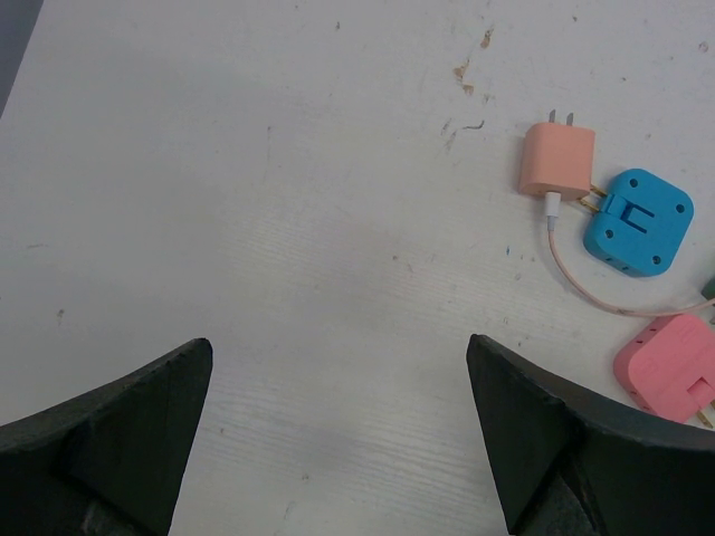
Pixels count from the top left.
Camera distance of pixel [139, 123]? 296 millimeters, roughly.
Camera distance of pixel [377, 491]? 278 millimeters, roughly.
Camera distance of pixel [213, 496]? 274 millimeters, roughly.
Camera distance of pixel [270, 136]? 299 millimeters, roughly.
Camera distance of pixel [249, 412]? 280 millimeters, roughly.
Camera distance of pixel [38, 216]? 288 millimeters, roughly.
